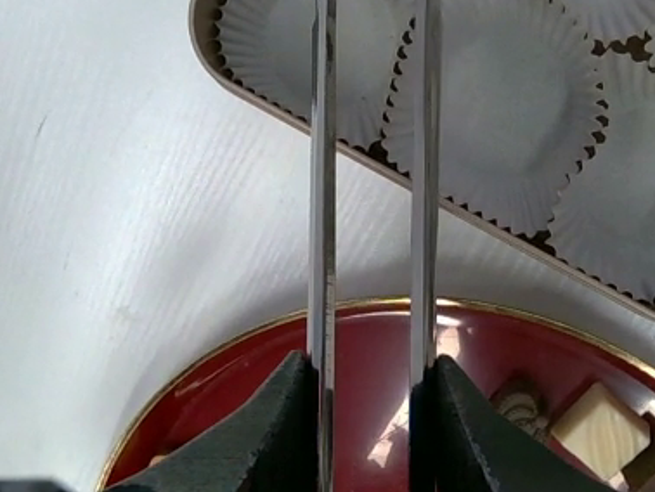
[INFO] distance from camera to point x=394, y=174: 19.8cm
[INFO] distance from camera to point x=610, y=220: 23.3cm
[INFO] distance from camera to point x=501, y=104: 23.8cm
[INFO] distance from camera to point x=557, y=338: 23.5cm
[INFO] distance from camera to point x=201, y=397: 28.5cm
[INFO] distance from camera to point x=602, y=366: 23.7cm
